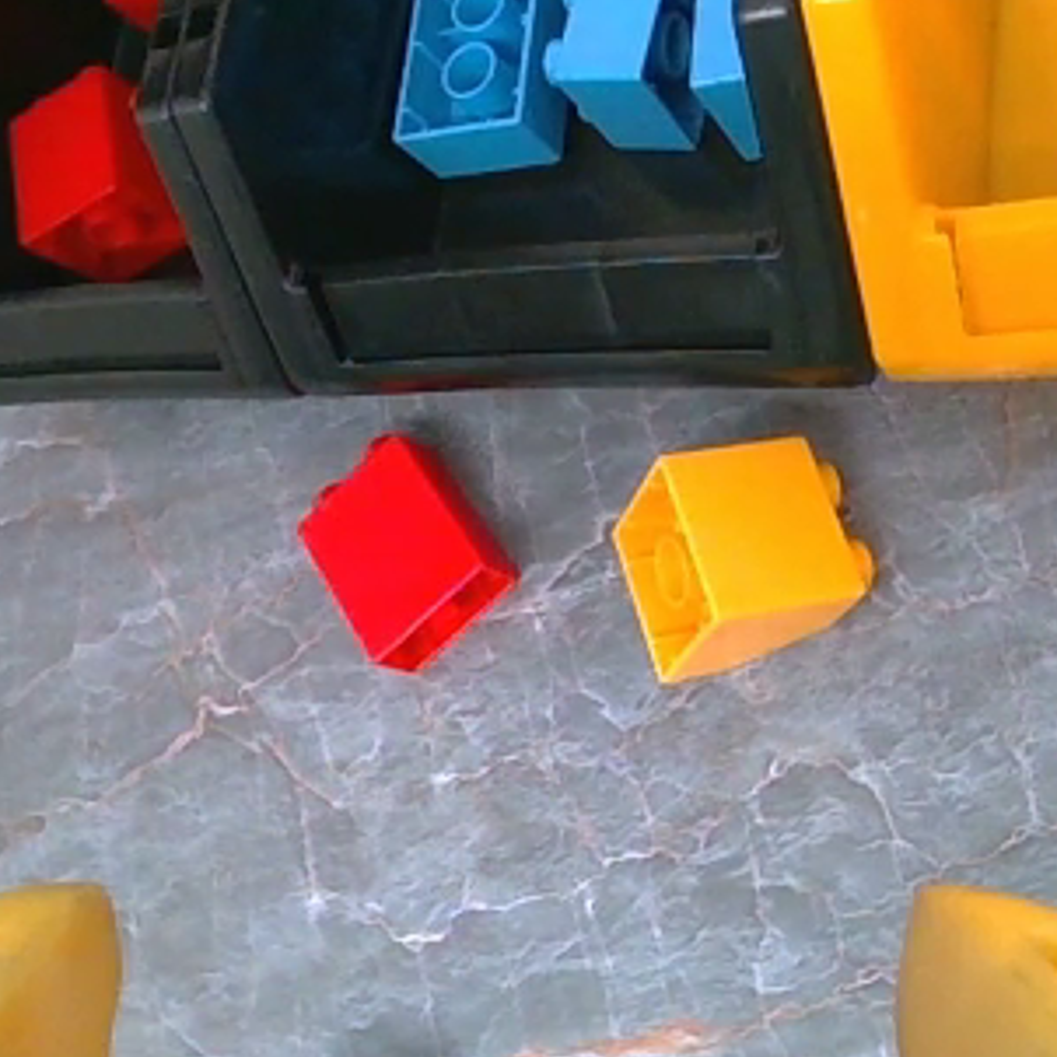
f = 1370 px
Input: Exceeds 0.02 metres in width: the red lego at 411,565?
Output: yes
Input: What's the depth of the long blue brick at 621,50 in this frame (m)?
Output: 0.261 metres
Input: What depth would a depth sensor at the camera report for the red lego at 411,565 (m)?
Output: 0.277 metres
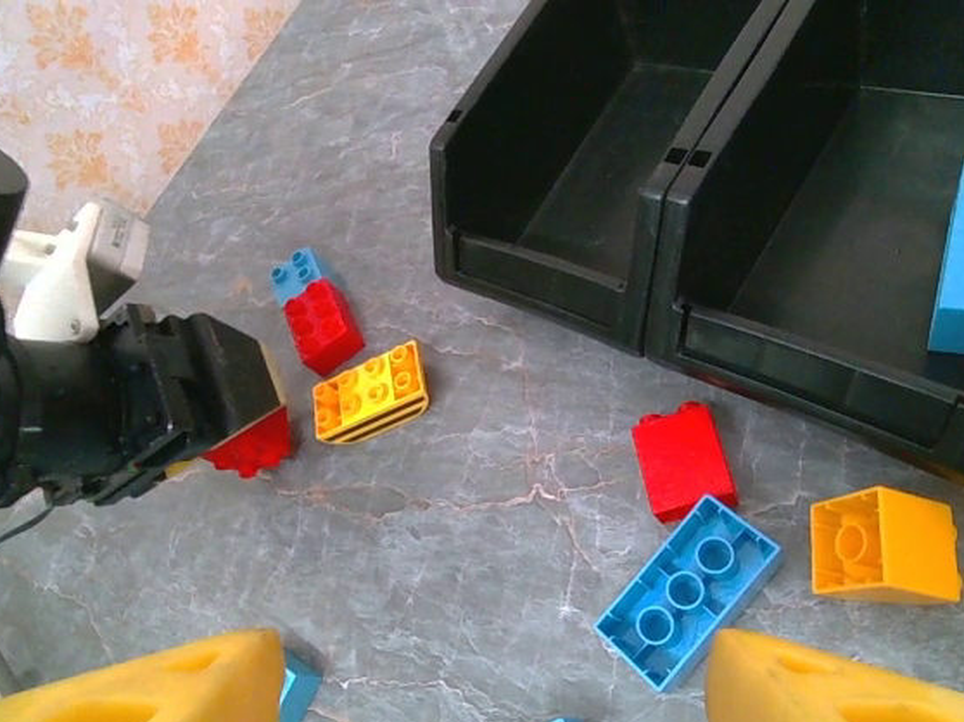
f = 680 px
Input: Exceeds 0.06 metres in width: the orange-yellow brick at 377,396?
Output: no
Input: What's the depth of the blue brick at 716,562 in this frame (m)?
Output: 0.240 metres
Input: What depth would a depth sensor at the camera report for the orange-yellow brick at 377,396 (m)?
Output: 0.334 metres
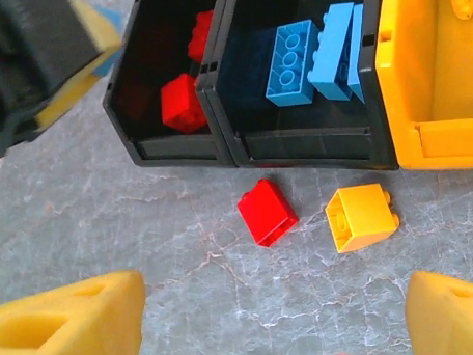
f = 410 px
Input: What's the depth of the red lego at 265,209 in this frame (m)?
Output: 0.295 metres
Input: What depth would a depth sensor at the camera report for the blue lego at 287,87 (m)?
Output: 0.309 metres
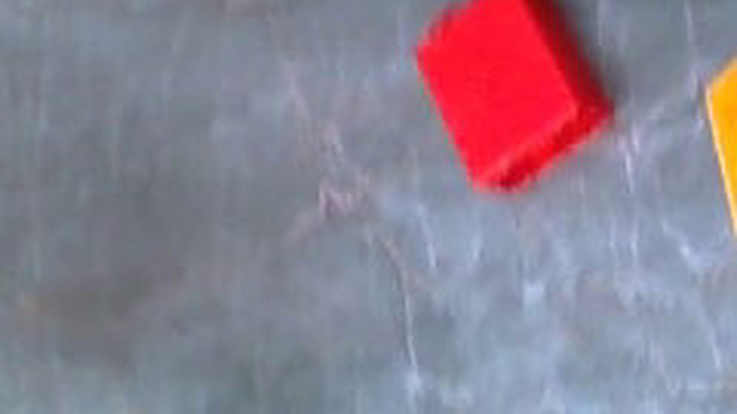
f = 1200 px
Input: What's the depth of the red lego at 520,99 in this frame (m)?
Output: 0.260 metres
